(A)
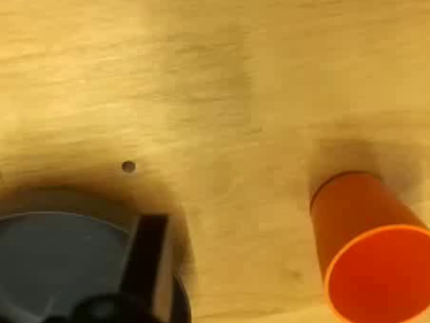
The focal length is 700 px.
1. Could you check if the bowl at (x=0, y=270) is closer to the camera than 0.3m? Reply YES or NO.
NO
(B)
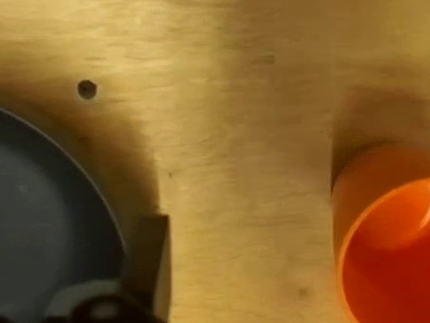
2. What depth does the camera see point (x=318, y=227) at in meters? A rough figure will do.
around 0.35m
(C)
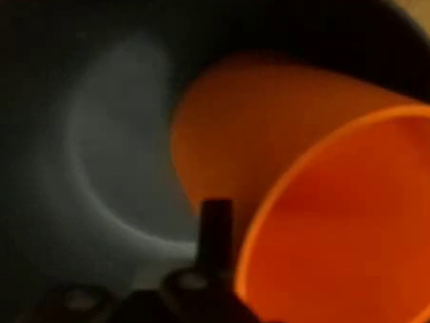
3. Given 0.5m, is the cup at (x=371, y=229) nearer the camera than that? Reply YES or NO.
YES
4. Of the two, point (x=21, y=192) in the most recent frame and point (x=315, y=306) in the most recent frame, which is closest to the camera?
point (x=315, y=306) in the most recent frame
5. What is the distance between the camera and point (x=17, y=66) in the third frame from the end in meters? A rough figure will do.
around 0.41m
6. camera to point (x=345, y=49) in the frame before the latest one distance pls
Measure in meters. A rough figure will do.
around 0.32m
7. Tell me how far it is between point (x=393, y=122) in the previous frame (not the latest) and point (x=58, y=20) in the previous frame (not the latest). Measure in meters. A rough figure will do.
around 0.16m
